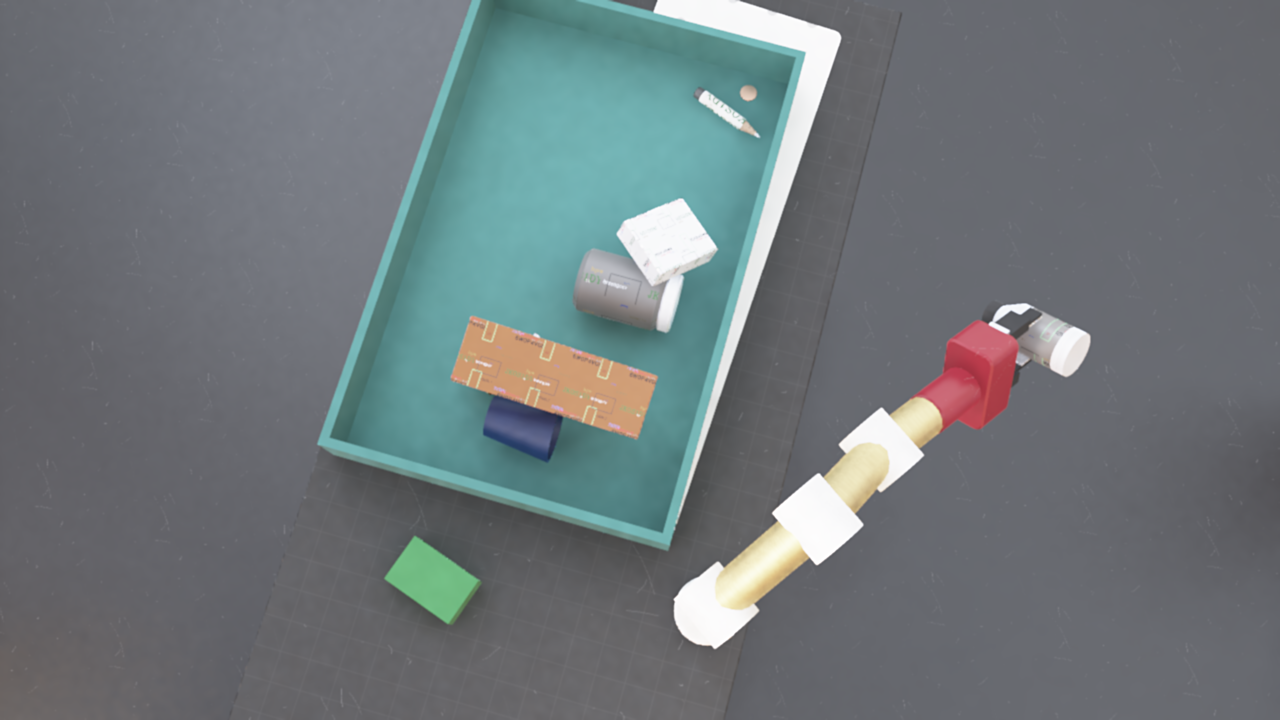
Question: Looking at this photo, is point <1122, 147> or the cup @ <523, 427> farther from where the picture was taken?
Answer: point <1122, 147>

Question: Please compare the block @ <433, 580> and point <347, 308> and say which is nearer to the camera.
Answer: block @ <433, 580>

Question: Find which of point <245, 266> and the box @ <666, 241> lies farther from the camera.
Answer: point <245, 266>

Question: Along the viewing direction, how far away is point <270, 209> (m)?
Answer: 2.19

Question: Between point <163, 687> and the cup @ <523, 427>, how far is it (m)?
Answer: 0.99

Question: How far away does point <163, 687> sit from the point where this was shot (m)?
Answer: 2.01

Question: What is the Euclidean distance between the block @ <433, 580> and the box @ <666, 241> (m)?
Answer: 0.46

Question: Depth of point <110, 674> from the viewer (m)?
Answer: 2.01

